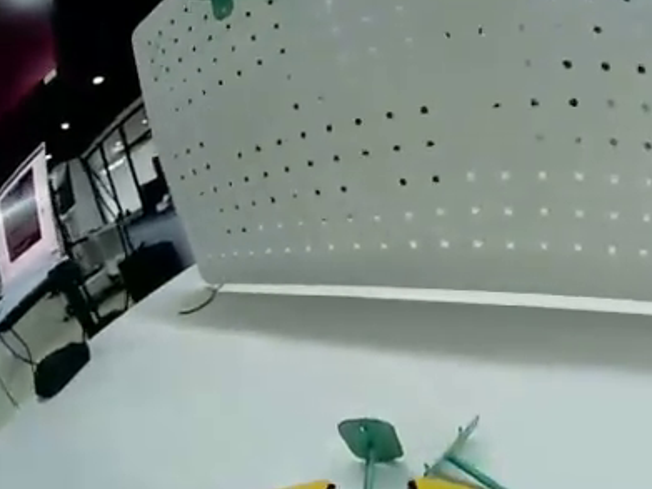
[request] I want to know how far the white perforated mounting plate near (x=532, y=122) is from the camera. Roughly is fine. Spell it out.
[reply] nineteen centimetres
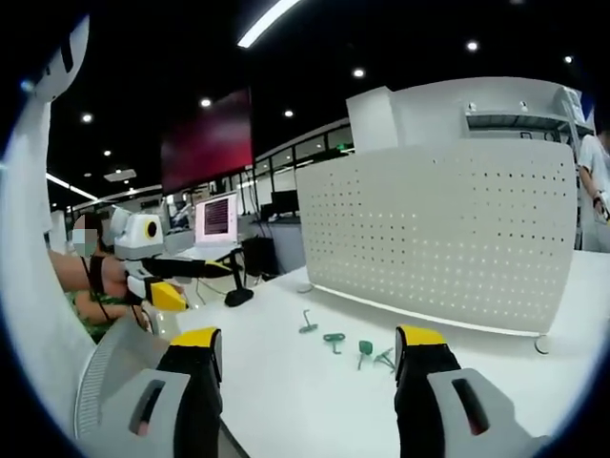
[request] I want to know how far point (x=228, y=342) is from the camera. Roughly is fine. Spell it out.
[reply] thirty-eight centimetres
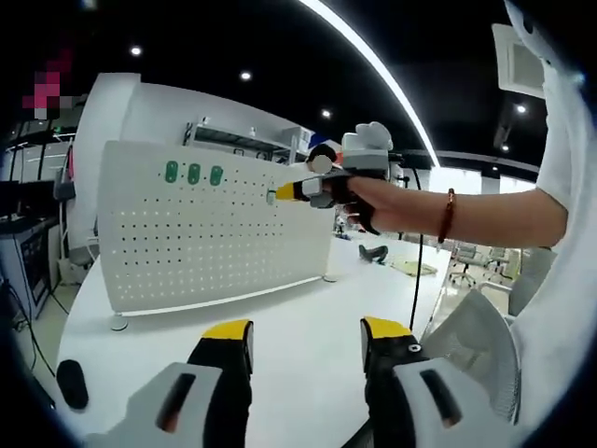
[request] I want to know how far the white table near (x=298, y=345) is from the camera. Roughly is fine. Spell it out.
[reply] thirty-four centimetres
